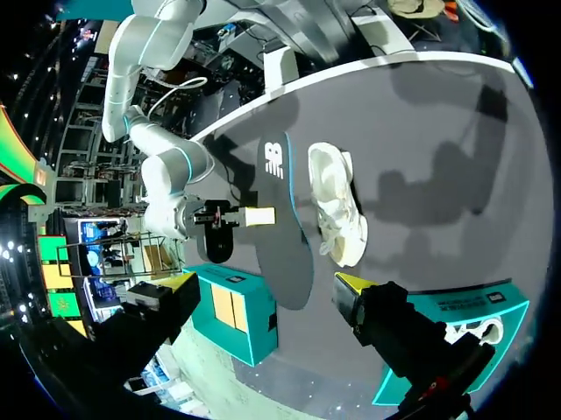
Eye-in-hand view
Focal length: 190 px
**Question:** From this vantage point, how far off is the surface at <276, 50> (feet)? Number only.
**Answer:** 2.7

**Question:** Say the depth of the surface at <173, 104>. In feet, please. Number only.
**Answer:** 8.2

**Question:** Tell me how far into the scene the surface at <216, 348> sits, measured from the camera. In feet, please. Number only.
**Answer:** 7.1

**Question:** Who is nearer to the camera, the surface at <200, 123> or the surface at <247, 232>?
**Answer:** surface at <247, 232>

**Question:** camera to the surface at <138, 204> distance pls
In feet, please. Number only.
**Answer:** 6.1

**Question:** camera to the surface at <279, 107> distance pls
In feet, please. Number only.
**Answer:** 1.8

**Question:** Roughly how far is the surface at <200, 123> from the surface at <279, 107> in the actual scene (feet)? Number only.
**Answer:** 7.0

